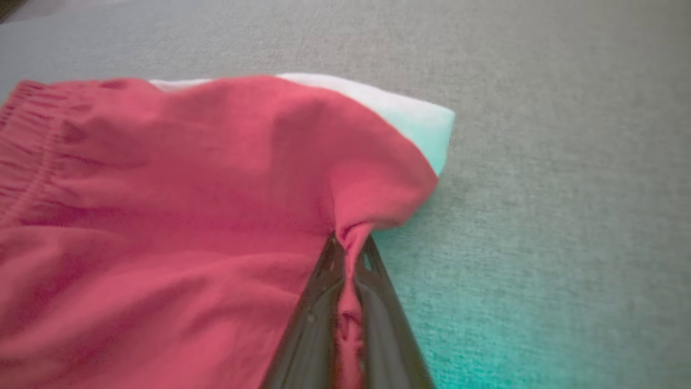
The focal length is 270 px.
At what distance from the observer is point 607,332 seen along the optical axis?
0.082m

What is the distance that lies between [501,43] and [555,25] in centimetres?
4.1

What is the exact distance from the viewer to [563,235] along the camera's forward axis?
0.311 feet

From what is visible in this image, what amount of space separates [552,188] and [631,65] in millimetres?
97

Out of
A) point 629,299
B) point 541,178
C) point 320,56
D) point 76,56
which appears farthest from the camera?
point 76,56

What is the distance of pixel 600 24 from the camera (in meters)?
0.146

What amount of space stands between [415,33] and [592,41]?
97 millimetres

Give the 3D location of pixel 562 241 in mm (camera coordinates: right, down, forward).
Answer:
(78, 9, 94)

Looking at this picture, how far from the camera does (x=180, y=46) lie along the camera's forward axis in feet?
0.572

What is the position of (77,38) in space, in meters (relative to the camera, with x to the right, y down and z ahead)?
(-0.229, -0.152, 0.211)

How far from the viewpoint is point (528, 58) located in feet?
0.440

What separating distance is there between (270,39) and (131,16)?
0.156 metres

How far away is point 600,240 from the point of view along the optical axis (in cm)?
9.3

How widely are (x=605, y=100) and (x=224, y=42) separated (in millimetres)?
215

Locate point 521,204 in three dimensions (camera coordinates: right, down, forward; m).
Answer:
(0.067, -0.004, 0.101)

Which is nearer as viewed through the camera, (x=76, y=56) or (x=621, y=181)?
(x=621, y=181)

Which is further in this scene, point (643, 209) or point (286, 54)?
point (286, 54)

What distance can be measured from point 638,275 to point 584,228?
0.89 inches

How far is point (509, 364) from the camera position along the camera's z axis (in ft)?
0.275

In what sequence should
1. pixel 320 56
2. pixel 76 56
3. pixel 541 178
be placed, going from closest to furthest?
pixel 541 178 < pixel 320 56 < pixel 76 56

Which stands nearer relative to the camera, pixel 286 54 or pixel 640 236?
pixel 640 236

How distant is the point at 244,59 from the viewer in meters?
0.157

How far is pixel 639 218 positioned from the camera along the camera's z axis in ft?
0.310
